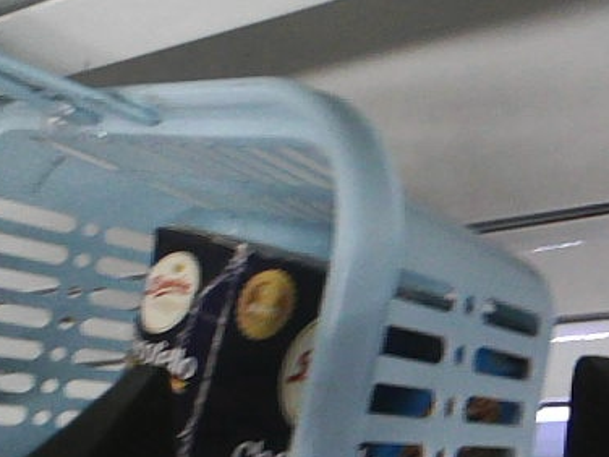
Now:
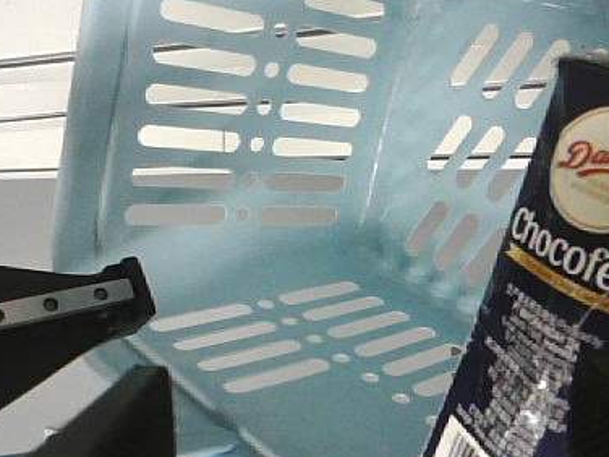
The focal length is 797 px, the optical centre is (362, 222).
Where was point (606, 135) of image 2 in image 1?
[171, 269]
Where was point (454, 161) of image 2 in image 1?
hidden
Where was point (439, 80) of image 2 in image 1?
hidden
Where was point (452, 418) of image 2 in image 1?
out of view
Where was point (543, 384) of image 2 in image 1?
hidden
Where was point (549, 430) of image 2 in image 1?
out of view
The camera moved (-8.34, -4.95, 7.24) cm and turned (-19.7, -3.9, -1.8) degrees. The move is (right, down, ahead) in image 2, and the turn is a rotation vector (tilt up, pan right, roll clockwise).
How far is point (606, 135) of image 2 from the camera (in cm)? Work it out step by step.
Same point in image 1: (171, 269)
Lens distortion: small
Without the rotation = (171, 269) rotated by (19.7, 3.9, 1.8) degrees = (224, -16)
Shift in x = 224 - 606 = -382 px
Pixels from centre = 224 - 362 = -138 px
Depth = (focal length × move right - pixels from centre × move ahead) / shift = (797 × (-8.34) - (-138) × 7.24) / (-382) = (-6646.98 - (-999.12)) / (-382) = -5647.86 / (-382) = 14.8 cm
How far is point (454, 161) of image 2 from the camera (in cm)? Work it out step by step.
Same point in image 1: hidden, so can't triangulate
Estimated depth ≈ 36.1 cm
